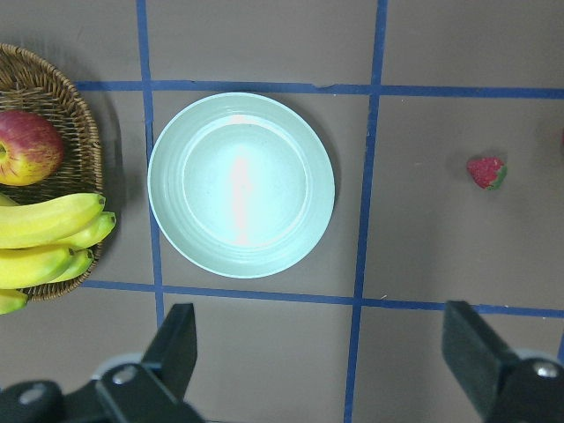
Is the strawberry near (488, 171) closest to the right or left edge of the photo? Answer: right
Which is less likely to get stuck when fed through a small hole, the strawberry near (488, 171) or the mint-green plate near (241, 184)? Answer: the strawberry
